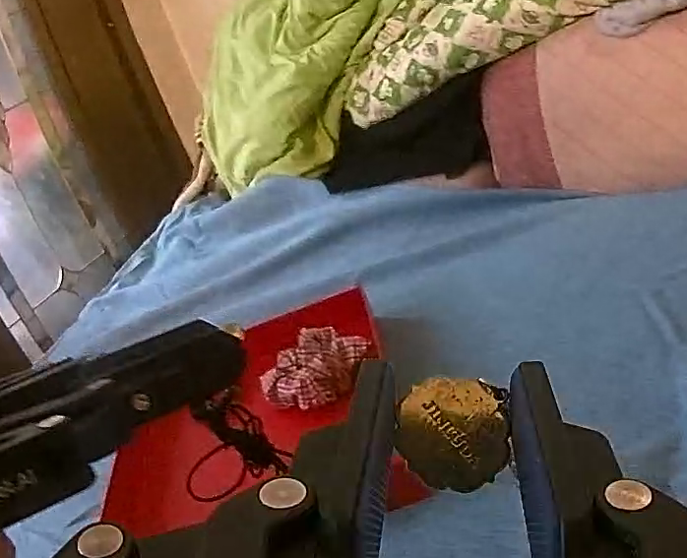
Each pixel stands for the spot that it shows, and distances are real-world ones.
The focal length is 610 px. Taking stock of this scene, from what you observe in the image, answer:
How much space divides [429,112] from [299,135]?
0.647 ft

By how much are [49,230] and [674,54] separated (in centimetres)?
117.5

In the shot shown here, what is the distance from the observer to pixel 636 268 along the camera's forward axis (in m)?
0.46

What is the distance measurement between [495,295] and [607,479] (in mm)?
450

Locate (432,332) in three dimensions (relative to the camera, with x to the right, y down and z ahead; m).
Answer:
(0.075, 0.046, 0.510)

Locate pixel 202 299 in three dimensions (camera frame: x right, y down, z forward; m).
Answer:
(-0.170, 0.026, 0.713)

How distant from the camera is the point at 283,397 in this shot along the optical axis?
478 millimetres

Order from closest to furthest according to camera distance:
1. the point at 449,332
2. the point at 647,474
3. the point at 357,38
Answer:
1. the point at 647,474
2. the point at 449,332
3. the point at 357,38

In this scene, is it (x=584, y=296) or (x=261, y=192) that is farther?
(x=261, y=192)

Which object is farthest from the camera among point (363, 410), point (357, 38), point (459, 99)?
point (357, 38)

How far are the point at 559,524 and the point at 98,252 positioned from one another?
1.33 m

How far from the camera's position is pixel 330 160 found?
0.87 m

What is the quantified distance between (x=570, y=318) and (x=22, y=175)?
110.9cm

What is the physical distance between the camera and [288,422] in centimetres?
47.1

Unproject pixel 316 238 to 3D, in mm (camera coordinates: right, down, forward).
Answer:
(-32, -47, 714)

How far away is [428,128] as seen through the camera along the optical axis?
77.7 cm

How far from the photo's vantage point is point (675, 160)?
550 millimetres

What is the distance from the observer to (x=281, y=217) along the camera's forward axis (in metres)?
0.83

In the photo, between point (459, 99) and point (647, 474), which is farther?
point (459, 99)

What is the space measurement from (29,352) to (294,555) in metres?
1.25

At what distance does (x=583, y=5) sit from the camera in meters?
0.57

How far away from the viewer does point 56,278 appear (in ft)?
3.90

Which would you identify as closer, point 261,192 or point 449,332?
point 449,332
